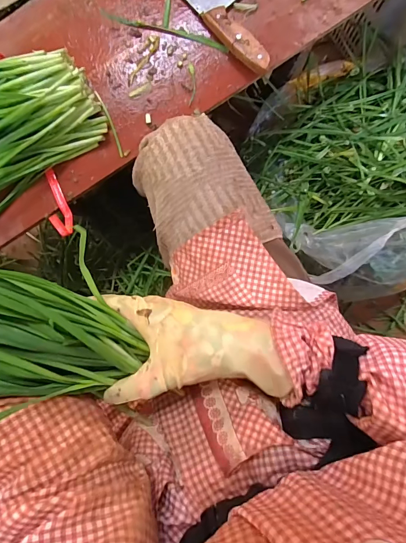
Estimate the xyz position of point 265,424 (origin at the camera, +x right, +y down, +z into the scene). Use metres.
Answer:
(0.052, 0.127, 0.299)

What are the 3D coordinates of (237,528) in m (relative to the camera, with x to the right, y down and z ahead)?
(0.020, 0.156, 0.222)

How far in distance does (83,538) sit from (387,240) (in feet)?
1.792

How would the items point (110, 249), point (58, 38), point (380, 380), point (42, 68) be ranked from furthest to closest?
point (110, 249), point (58, 38), point (42, 68), point (380, 380)

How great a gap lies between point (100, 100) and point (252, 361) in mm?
397

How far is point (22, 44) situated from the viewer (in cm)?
45.3

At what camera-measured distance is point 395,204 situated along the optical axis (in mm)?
628

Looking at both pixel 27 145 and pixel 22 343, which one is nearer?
pixel 22 343

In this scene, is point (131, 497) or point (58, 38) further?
point (58, 38)

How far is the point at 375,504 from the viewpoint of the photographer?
22.2cm

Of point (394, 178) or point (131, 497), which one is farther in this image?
point (394, 178)

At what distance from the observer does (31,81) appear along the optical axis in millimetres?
392

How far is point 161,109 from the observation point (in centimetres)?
46.0

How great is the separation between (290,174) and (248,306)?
392 millimetres

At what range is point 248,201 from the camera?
366 millimetres

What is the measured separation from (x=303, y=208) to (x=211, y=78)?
29.6 cm

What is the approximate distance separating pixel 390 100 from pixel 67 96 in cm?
56.4

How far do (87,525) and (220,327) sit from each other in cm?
16.5

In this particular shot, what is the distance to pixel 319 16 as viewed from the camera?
1.524 ft

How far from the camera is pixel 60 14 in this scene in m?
0.450

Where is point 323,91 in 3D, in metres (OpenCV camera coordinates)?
(0.226, -0.341, 0.629)

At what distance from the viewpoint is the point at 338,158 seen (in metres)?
0.631

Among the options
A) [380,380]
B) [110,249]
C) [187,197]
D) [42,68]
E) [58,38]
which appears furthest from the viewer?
[110,249]
